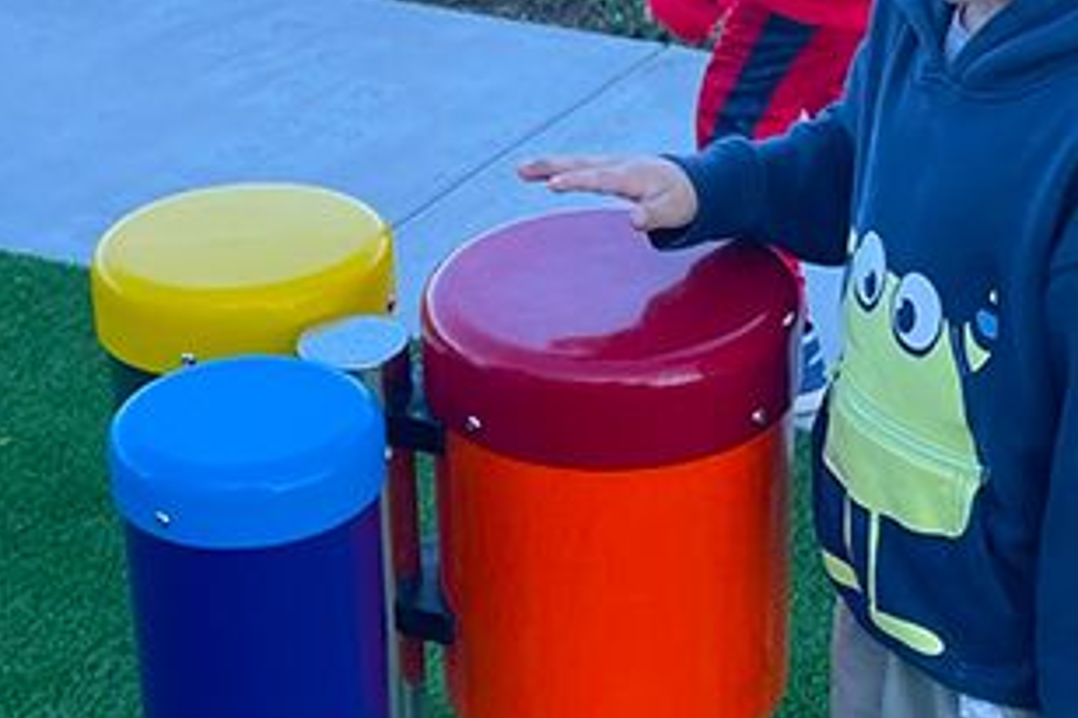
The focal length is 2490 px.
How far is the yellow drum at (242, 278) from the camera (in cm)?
214.1
